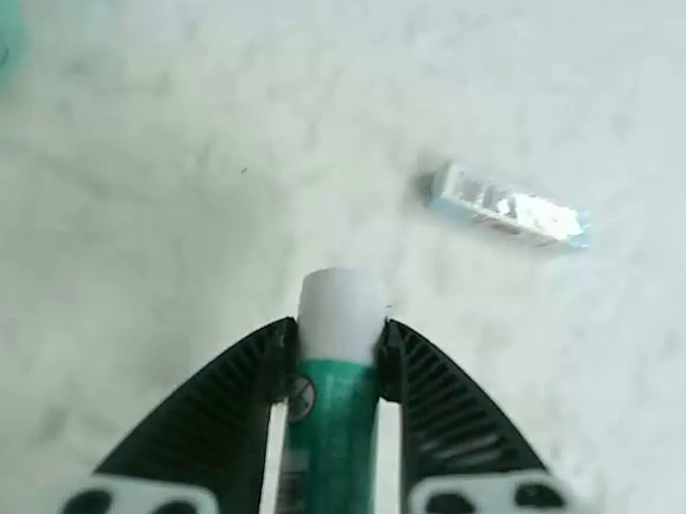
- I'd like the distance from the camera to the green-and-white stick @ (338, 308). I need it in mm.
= 125
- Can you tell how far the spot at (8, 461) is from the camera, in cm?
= 17.5
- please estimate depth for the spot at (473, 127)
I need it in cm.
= 21.9
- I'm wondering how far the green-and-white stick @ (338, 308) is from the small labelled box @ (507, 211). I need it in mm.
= 107
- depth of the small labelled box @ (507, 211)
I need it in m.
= 0.205
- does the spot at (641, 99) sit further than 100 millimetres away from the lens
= yes
